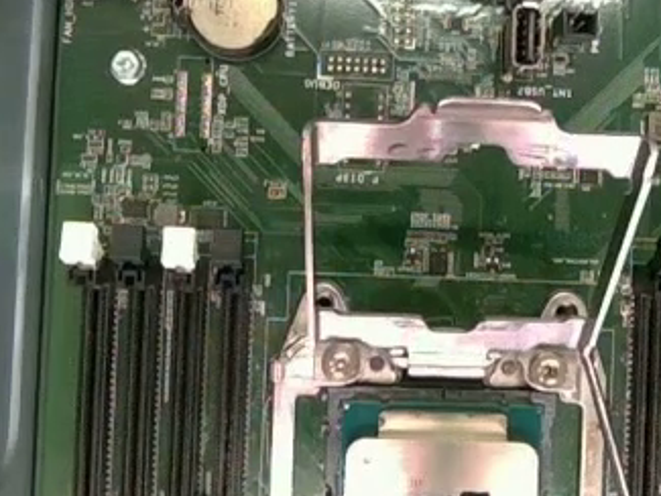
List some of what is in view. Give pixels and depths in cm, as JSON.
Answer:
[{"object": "cpu cover", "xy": [464, 135], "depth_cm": 13.4}, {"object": "thin locking lever", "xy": [617, 462], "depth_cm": 18.2}]

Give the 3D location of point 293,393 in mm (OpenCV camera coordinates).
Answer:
(-8, 32, 185)

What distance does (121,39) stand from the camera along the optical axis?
0.611 feet

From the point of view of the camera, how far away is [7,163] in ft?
0.566

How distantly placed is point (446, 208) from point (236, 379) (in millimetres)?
61

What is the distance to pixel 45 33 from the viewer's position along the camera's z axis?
0.601 feet

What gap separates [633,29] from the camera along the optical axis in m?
0.182

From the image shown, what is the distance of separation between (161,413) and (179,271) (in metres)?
0.034

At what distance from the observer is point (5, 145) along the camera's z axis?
0.171 m

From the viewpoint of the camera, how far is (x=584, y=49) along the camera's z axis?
182 mm

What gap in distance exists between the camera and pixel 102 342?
184 mm

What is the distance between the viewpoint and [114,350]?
0.186m

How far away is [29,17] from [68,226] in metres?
0.048

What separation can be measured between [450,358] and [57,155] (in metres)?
0.099

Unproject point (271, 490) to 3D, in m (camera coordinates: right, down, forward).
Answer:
(-0.013, 0.054, 0.186)
